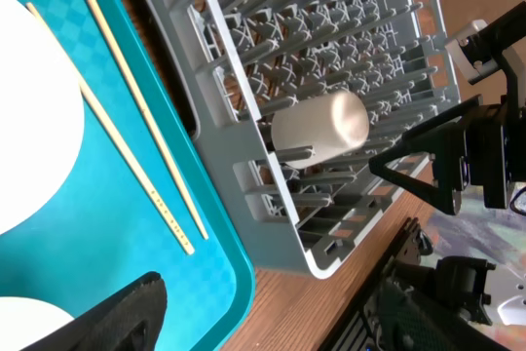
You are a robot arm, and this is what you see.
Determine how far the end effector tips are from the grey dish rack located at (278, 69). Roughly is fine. 33 centimeters.
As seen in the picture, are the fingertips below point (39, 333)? No.
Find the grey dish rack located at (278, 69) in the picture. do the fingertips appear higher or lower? Lower.
